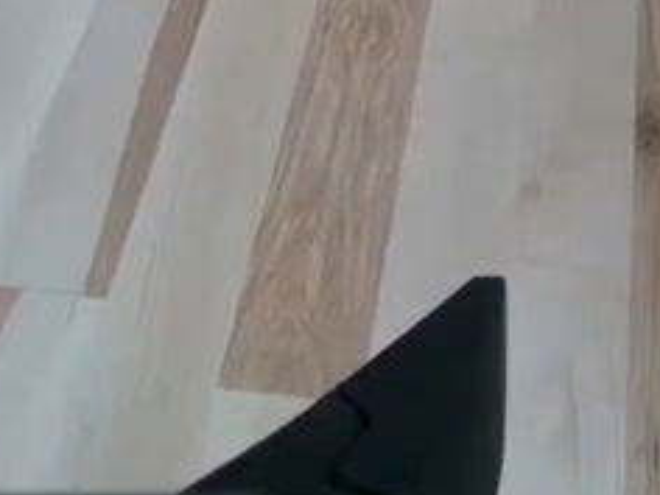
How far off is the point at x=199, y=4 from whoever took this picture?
It's roughly 383 mm from the lens.
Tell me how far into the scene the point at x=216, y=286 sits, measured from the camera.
The camera is 328 mm from the point at x=216, y=286.
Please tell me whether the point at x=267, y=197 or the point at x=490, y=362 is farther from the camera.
The point at x=267, y=197 is farther.
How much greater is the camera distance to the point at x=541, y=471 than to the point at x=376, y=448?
Looks like 221 mm.
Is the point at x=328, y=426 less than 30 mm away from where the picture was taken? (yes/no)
No
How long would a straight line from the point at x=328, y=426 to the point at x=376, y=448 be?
Straight line: 6 mm.
